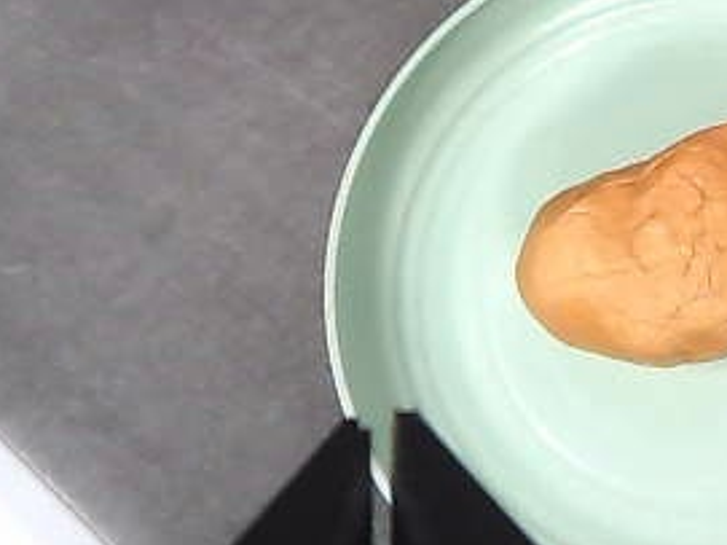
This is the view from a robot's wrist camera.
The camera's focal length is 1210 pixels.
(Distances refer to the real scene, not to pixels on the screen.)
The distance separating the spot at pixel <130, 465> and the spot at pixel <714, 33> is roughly 217 mm.
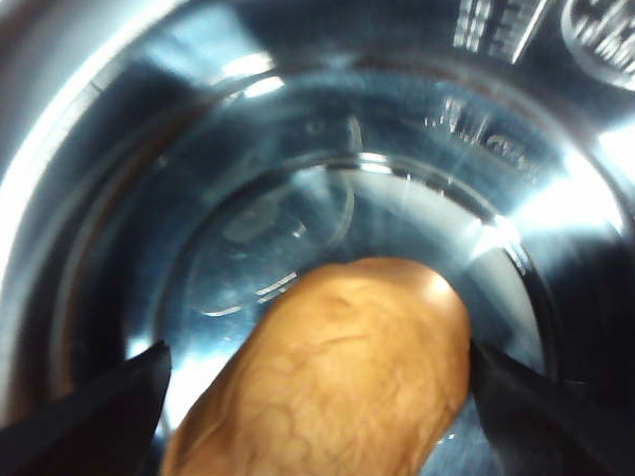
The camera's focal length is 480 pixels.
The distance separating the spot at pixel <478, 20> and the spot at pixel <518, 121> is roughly 33 mm.
